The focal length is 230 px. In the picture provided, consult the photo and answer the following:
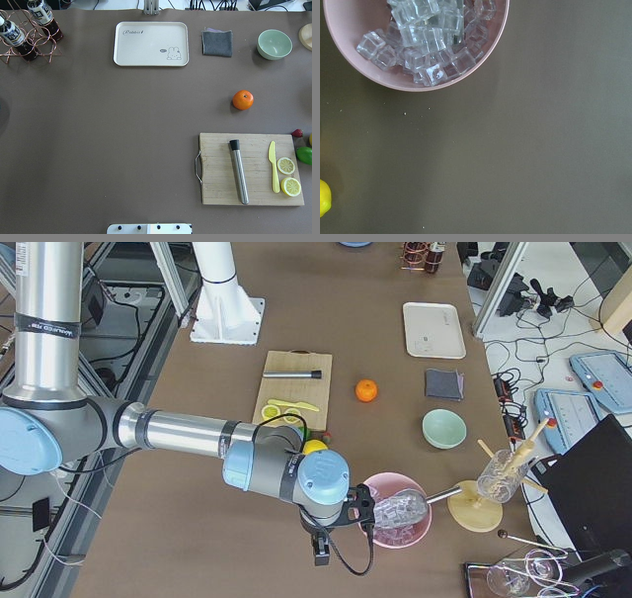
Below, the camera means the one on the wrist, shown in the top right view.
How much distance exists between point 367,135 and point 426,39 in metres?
0.183

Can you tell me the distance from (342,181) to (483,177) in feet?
0.711

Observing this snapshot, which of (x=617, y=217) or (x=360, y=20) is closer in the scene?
(x=360, y=20)

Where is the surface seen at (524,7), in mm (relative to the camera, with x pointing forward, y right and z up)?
(326, 69, 158)

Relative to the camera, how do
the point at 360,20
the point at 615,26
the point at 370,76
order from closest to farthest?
the point at 370,76, the point at 360,20, the point at 615,26

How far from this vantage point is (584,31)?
325mm

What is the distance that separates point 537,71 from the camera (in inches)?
12.99

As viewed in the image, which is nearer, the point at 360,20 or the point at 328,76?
the point at 360,20

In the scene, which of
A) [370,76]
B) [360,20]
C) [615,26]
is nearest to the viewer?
[370,76]

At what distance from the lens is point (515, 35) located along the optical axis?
1.078ft

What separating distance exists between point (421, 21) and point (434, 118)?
140 mm

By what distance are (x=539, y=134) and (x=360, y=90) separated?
0.905ft

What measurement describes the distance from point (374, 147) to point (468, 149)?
0.144 meters

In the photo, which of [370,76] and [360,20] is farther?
[360,20]

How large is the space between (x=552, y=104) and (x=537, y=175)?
0.109 m

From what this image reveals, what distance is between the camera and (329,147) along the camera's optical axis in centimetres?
34.4

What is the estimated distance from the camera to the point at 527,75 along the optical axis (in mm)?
331

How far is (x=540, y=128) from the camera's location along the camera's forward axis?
33.3 cm

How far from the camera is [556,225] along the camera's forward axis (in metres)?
0.339

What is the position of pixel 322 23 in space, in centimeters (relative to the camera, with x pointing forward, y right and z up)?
(33.6, -23.1, 13.9)

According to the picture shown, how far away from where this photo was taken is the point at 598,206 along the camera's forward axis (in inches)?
13.21

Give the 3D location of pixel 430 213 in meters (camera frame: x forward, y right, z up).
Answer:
(0.344, -0.070, -0.148)

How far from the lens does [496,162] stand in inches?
13.29
